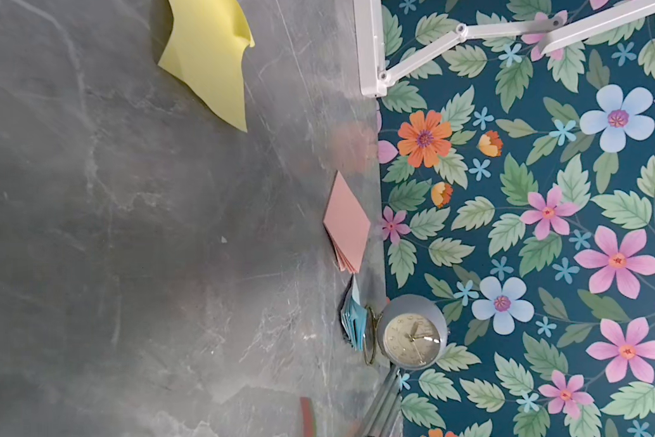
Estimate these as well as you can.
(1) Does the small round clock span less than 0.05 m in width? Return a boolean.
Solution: False
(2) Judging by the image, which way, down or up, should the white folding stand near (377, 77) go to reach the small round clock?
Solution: Down
